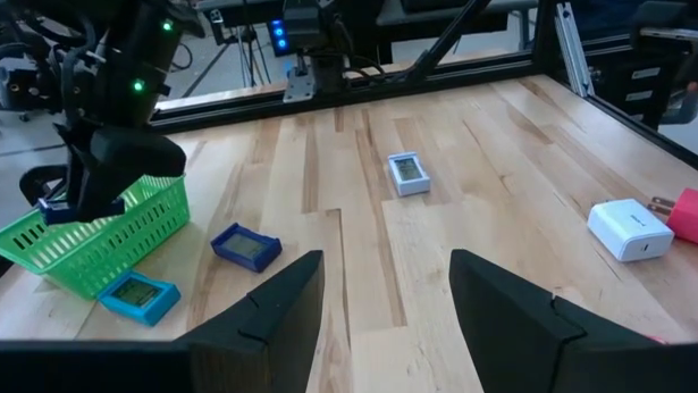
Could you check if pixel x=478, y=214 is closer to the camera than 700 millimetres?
Yes.

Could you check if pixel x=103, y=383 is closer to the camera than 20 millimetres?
No.

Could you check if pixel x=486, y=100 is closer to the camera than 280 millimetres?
No.

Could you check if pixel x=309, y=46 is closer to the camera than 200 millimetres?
No.

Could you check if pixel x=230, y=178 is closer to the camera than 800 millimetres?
Yes.

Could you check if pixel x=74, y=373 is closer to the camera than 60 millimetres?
Yes.

